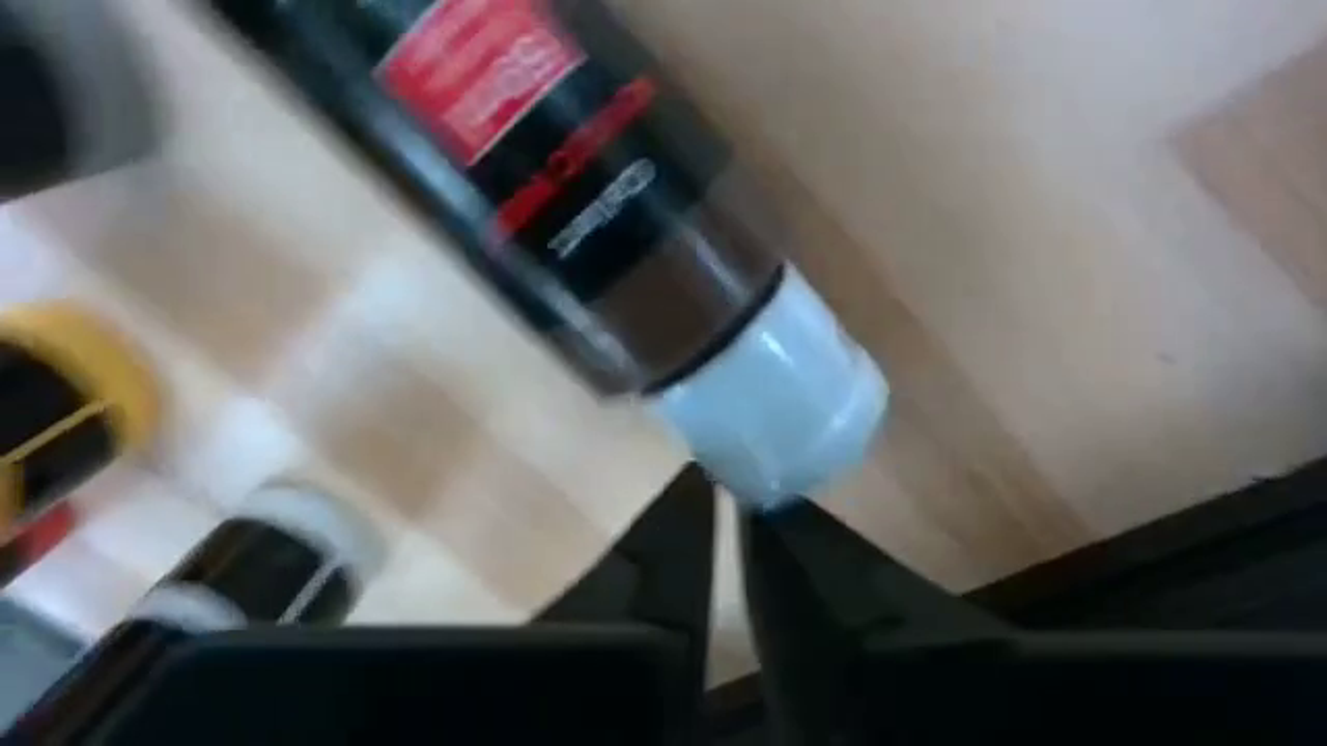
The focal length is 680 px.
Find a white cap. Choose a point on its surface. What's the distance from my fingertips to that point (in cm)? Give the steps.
Where the fingertips would meet: at (733, 493), depth: about 10.9 cm
White cap: at (776, 413), depth: about 8.3 cm
Ahead = object depth - fingertip depth = 8.3 - 10.9 = -2.6 cm
Right of the fingertips: about 0.3 cm
Down from the fingertips: about -1.4 cm
Distance = sqrt(ahead^2 + right^2 + down^2) = sqrt((-2.6)^2 + 0.3^2 + (-1.4)^2) = 3.0 cm
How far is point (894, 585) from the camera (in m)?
0.066
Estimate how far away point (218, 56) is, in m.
0.098
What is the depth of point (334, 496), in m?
0.147
